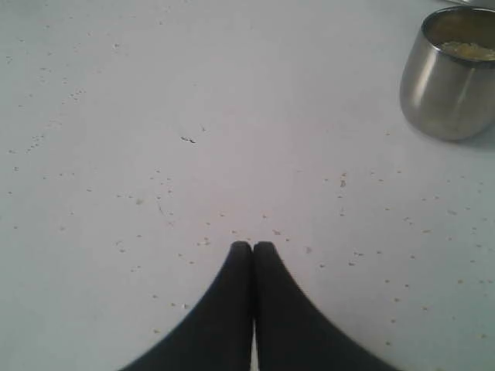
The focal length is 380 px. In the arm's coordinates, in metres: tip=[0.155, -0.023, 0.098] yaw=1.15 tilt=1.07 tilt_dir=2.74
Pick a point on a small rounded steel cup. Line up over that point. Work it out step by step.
Small rounded steel cup: at (448, 73)
Going straight down, the gripper lands at: (258, 365)
Gap right in the image ~ 0.125 m
Gap up in the image ~ 0.149 m
Image right, in the arm's axes = (cos(yaw), sin(yaw)) = (cos(1.15), sin(1.15)) = (0.408, 0.913)
Image up, in the arm's axes = (-sin(yaw), cos(yaw)) = (-0.913, 0.408)
Move = gap right * image right + gap up * image up = 0.125 * (0.408, 0.913) + 0.149 * (-0.913, 0.408) = (-0.085, 0.175) m
New position = tip + move = (0.155, -0.023) + (-0.085, 0.175) = (0.070, 0.152) m
Length of the move = sqrt((-0.085)**2 + 0.175**2) = 0.195 m
Lined up already (within 0.02 m)? 0.195 >= 0.02, so no
